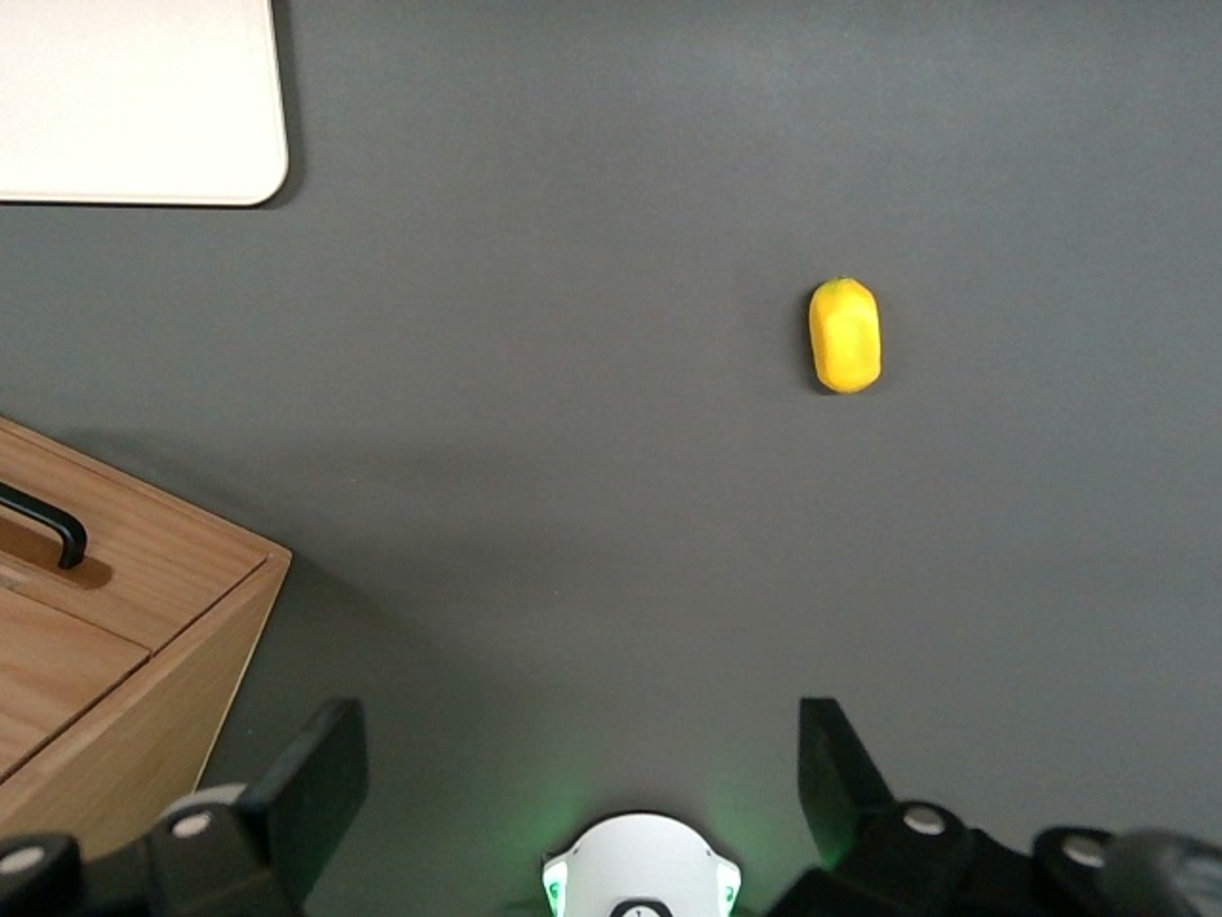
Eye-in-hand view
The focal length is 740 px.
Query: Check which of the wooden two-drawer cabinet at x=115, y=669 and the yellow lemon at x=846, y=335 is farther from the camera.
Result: the yellow lemon
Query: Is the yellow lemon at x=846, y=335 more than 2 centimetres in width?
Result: yes
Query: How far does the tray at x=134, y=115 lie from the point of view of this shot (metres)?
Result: approximately 0.51 metres
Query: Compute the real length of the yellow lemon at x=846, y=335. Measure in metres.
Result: approximately 0.08 metres
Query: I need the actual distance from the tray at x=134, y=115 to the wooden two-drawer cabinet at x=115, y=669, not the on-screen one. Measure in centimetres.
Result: approximately 37 centimetres
